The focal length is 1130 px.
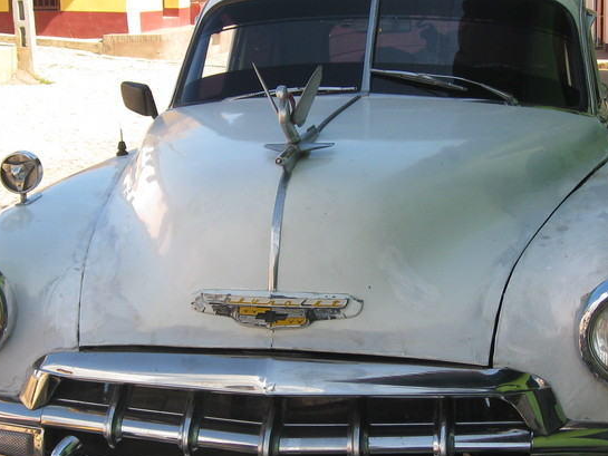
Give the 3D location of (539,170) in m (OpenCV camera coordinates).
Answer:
(0.66, -0.16, 3.18)

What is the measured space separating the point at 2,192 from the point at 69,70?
10.8 meters

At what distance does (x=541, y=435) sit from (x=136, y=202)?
127 cm

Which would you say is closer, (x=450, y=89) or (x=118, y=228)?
(x=118, y=228)

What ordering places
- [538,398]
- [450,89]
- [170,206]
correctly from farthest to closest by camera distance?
[450,89] → [170,206] → [538,398]

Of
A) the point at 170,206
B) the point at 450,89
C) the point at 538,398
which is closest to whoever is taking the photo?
the point at 538,398

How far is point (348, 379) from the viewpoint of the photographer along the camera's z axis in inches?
97.8

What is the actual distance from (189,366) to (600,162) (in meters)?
1.63

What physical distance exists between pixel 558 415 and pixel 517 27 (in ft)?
6.07

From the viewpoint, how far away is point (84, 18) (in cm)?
2429

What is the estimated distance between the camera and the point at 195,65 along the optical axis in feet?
13.8

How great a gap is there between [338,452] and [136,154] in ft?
4.53

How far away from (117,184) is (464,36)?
53.3 inches

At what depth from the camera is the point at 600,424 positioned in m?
2.54

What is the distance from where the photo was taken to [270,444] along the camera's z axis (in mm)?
2506

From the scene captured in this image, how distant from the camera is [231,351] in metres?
2.64

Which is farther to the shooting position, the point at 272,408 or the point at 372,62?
the point at 372,62

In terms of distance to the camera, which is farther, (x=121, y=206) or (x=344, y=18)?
(x=344, y=18)

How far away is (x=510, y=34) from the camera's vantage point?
3953mm

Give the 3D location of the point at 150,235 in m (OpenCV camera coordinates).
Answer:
(-0.40, 0.02, 2.92)

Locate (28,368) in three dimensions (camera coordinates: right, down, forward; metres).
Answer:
(-0.68, 0.35, 2.80)

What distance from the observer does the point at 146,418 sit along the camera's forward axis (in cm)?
265

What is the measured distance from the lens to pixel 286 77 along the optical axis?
3.90 m
